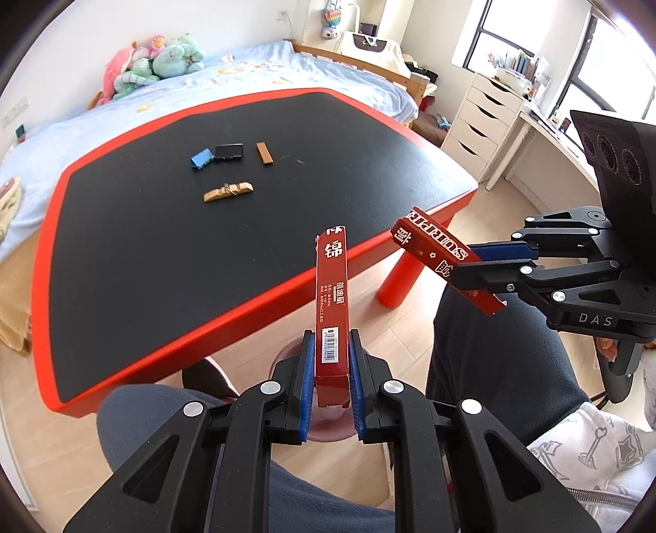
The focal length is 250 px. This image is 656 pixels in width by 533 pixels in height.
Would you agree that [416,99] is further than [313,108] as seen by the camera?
Yes

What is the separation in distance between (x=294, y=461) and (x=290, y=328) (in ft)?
1.186

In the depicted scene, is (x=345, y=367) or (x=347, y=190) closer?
(x=345, y=367)

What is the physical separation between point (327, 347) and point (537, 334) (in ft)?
0.789

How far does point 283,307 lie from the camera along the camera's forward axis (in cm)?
22.8

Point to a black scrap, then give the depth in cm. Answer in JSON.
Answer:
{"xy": [229, 152], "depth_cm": 30.0}

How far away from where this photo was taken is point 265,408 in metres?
0.069

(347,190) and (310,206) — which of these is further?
(347,190)

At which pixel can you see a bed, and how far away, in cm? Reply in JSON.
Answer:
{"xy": [184, 90], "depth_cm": 64.3}

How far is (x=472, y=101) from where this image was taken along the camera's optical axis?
1.035 meters

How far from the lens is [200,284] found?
0.203 m

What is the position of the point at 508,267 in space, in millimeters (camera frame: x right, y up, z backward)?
(99, 6, -116)

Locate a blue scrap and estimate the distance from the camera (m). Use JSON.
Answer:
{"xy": [201, 159], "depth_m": 0.286}

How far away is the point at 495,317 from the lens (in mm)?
236

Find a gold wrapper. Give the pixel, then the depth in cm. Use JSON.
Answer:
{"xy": [228, 191], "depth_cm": 26.1}

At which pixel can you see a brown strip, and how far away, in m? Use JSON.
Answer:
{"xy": [264, 153], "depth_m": 0.316}

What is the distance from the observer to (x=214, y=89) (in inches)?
25.24

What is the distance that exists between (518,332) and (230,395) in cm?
56.8

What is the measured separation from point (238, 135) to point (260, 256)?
0.256m

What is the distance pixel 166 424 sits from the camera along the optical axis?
0.176ft

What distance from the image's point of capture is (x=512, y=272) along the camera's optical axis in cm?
11.3

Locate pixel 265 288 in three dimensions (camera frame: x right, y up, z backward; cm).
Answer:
(-5.7, -0.9, -21.2)
